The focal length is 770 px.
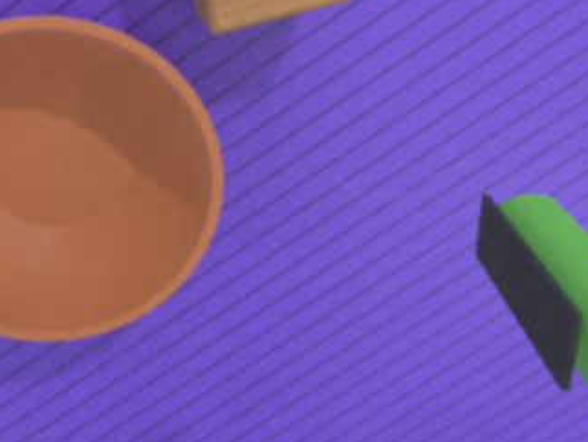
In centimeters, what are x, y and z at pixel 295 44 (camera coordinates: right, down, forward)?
(0.1, -5.3, 23.1)

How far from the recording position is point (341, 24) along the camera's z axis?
232 millimetres

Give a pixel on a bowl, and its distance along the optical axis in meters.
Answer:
[52, 173], 0.224 meters

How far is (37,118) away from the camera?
21.6 cm

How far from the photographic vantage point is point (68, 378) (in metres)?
0.261

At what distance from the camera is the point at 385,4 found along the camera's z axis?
0.763 ft

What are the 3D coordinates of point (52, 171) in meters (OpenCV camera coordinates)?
(-0.072, -0.015, 0.224)

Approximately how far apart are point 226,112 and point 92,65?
0.146 ft

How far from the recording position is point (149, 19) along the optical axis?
216 mm

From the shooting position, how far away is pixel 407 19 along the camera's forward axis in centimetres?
23.6

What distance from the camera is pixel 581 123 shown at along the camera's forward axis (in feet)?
0.876

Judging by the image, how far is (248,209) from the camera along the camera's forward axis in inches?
9.85
